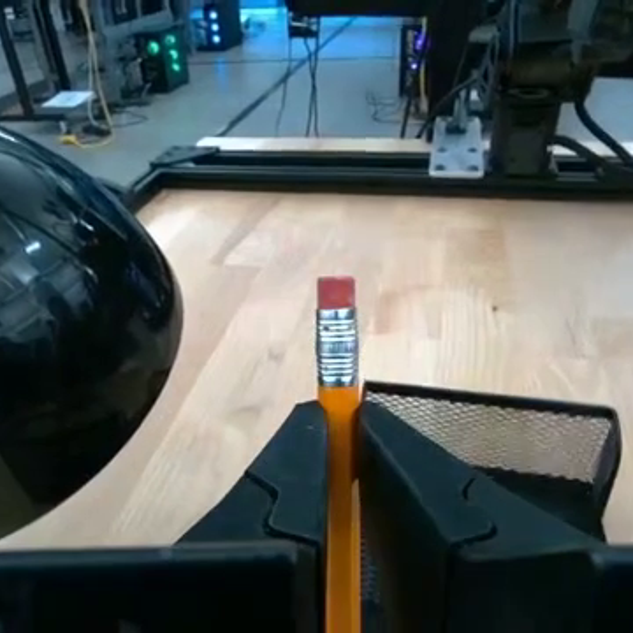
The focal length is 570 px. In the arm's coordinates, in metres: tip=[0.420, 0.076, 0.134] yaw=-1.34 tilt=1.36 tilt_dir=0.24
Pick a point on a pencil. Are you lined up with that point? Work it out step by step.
Pencil: pixel (334, 415)
Where the gripper would land if lowered straight down: (338, 421)
Error right in the picture ≈ -0.001 m
Error up in the picture ≈ -0.005 m
Picture right, in the arm's axes = (cos(yaw), sin(yaw)) = (cos(-1.34), sin(-1.34)) = (0.229, -0.973)
Picture up, in the arm's axes = (-sin(yaw), cos(yaw)) = (0.973, 0.229)
Move = error right * picture right + error up * picture up = -0.001 * (0.229, -0.973) + (-0.005) * (0.973, 0.229) = (-0.005, 0.000) m
New position = tip + move = (0.420, 0.076) + (-0.005, 0.000) = (0.415, 0.076) m
Length of the move = sqrt((-0.005)^2 + 0.000^2) = 0.005 m
Lined up (within 0.02 m)? 0.005 < 0.02, so yes
